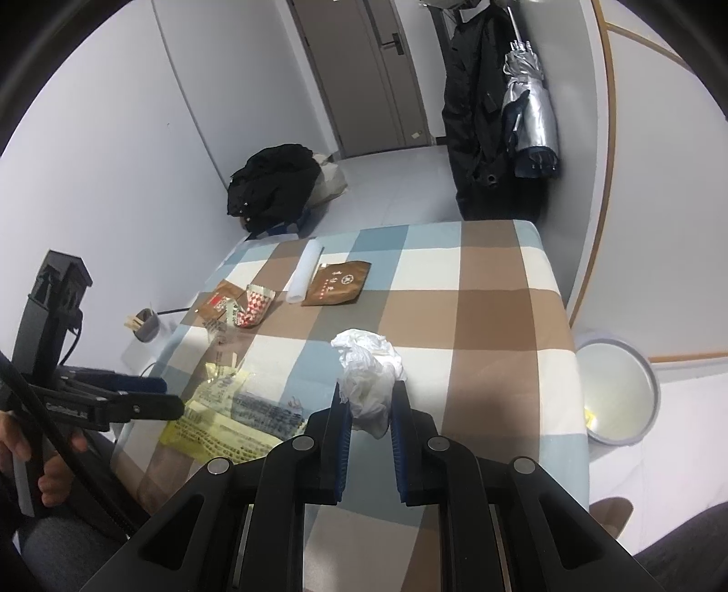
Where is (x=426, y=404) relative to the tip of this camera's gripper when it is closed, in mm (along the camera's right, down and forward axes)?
(34, 21, 44)

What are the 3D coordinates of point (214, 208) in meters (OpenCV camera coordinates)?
(-0.759, -0.517, 1.138)

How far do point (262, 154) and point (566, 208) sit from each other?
1.22 m

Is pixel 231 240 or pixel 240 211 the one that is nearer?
pixel 240 211

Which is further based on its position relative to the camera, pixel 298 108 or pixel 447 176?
pixel 298 108

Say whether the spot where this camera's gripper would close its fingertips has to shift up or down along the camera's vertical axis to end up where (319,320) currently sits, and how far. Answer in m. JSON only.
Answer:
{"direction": "up", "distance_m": 0.032}

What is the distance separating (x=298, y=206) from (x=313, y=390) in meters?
1.10

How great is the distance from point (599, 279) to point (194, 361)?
0.52 metres

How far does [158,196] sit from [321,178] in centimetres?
86.3

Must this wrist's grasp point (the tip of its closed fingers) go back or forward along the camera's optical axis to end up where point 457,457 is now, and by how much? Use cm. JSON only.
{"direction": "back", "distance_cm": 6.0}

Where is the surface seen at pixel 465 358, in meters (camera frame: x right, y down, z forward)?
(0.066, 0.030, 0.187)

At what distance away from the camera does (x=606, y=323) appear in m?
0.34

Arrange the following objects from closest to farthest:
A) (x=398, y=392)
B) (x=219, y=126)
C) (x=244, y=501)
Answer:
1. (x=244, y=501)
2. (x=398, y=392)
3. (x=219, y=126)

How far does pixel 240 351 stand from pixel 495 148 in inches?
17.65

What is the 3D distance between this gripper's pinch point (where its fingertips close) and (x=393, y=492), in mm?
68

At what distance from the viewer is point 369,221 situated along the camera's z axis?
1.26 m

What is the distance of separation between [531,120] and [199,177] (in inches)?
52.28

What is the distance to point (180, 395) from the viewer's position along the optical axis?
0.764ft

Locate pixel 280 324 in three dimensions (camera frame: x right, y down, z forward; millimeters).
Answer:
(-89, 9, 265)

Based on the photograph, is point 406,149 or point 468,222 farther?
point 406,149

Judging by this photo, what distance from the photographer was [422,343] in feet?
0.68

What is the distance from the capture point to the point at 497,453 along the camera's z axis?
0.14 m

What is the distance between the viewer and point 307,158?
1199mm

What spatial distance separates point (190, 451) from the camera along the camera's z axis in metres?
0.18

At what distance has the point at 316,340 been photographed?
0.780 ft

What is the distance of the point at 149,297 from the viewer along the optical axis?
0.84m

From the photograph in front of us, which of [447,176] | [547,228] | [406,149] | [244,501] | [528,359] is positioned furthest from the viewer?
[406,149]
